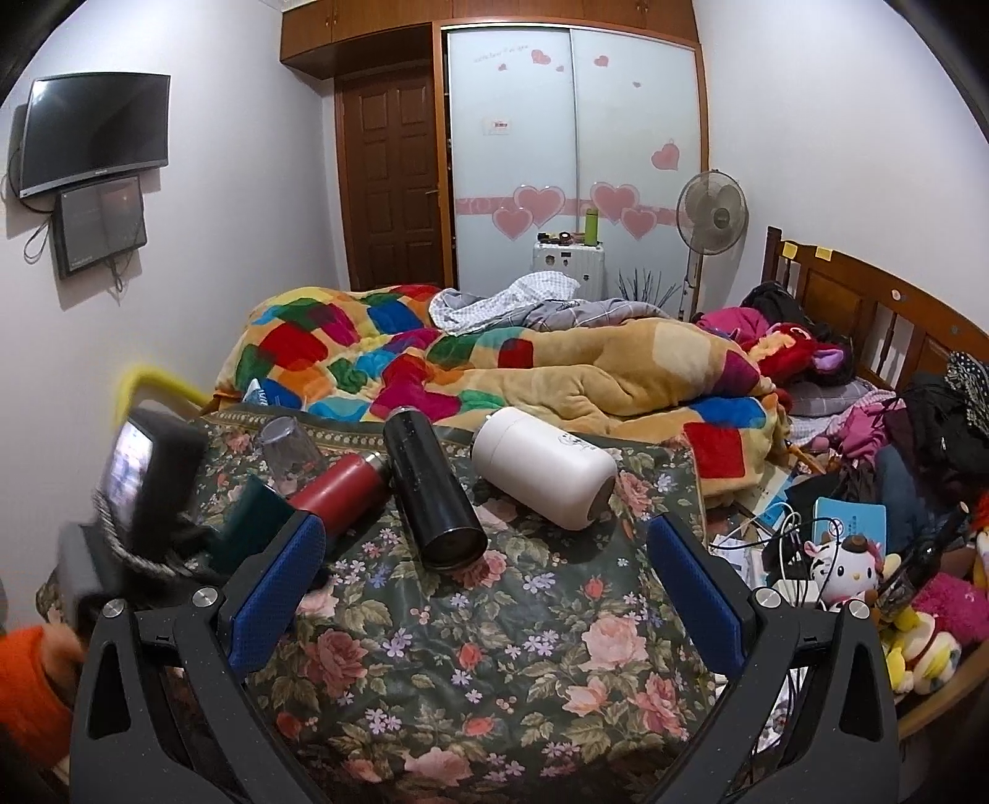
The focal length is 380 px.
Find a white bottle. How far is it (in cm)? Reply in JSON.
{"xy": [551, 470], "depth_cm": 33.1}
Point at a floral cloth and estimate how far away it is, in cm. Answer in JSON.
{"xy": [547, 668], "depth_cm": 24.3}
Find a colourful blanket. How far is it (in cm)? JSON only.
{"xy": [338, 355], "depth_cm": 87.1}
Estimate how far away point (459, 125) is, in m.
1.686
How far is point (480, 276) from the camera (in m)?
2.143
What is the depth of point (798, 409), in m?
0.750
